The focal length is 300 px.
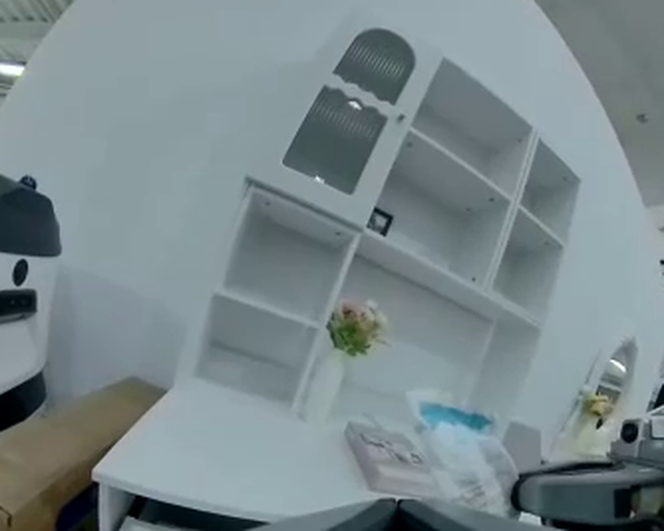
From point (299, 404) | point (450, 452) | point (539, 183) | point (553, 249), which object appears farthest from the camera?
point (539, 183)

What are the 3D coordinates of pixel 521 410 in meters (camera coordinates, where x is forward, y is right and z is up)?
(1.110, 0.893, -0.654)

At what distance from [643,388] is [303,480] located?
8.478 feet

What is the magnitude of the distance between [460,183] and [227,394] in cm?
93.7

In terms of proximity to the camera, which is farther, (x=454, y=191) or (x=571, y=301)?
(x=571, y=301)

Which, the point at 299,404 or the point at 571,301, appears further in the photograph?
the point at 571,301

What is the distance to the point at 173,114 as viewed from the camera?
3.227 ft

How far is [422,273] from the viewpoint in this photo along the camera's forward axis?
2.954 feet

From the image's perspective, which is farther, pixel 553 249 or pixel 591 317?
pixel 591 317

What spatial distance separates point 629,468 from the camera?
107 millimetres

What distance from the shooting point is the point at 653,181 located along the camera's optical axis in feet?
11.755

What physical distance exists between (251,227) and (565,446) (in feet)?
6.037

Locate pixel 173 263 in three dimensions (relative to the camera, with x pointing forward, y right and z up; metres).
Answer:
(0.930, -0.487, 0.023)

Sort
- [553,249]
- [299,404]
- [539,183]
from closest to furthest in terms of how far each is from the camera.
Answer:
[299,404], [553,249], [539,183]

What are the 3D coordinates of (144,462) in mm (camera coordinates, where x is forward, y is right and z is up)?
(347, -285, -254)

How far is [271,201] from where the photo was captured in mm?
773

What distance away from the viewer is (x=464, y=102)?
3.314 feet

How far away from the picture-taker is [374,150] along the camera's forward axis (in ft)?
2.592

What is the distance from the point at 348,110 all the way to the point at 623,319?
195.4 centimetres

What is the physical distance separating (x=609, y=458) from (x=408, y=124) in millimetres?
862

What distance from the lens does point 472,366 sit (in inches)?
42.34

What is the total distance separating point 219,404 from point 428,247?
2.759 ft

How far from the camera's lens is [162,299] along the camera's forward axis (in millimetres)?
908
